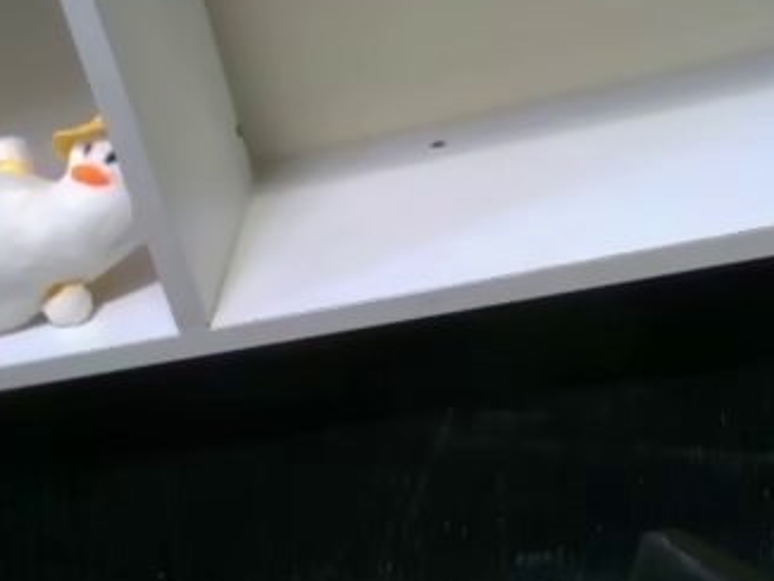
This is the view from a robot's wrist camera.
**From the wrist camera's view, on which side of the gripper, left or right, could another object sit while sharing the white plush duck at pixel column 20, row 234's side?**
left

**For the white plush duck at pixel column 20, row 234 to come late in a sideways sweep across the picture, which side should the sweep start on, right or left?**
right

